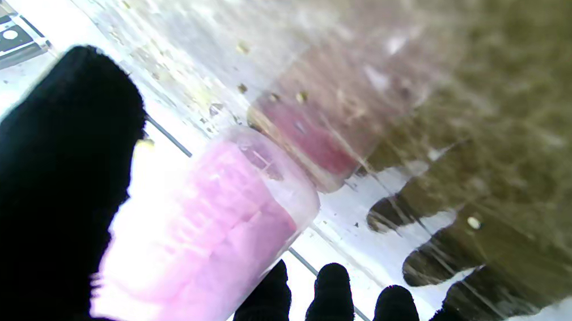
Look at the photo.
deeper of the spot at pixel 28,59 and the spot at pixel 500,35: The spot at pixel 28,59
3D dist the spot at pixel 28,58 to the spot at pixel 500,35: 751 mm
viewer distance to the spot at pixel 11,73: 583 mm
